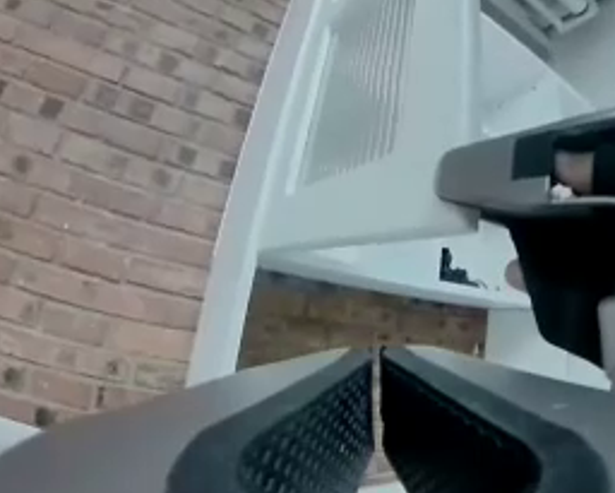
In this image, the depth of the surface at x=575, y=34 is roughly 1.276 m.
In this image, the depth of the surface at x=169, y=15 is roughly 0.696 m.
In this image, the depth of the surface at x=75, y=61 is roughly 0.618 m.
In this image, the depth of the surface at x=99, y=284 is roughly 0.637 m.
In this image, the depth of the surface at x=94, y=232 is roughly 0.637 m.
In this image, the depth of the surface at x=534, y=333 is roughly 0.764 m.
